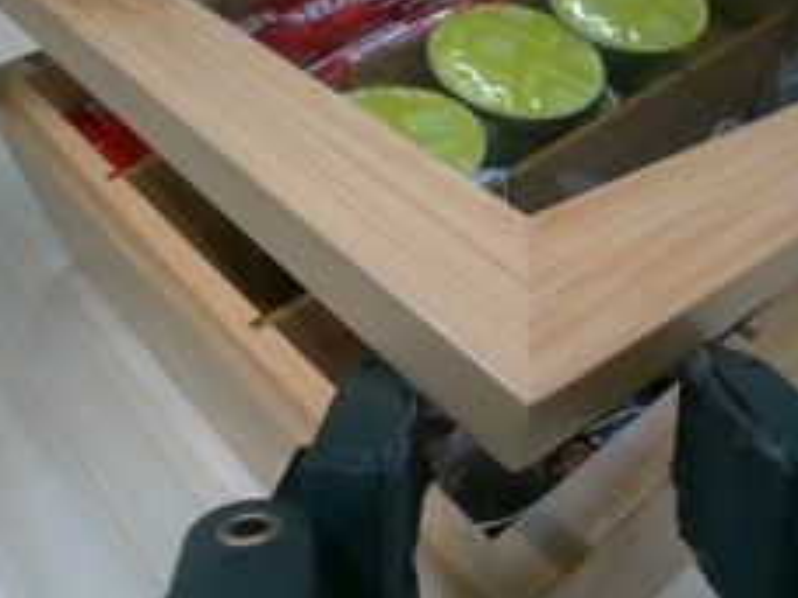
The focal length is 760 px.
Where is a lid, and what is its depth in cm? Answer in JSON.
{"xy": [628, 1], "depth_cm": 24.5}
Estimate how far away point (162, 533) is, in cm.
20.7
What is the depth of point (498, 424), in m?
0.079
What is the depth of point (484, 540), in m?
0.120
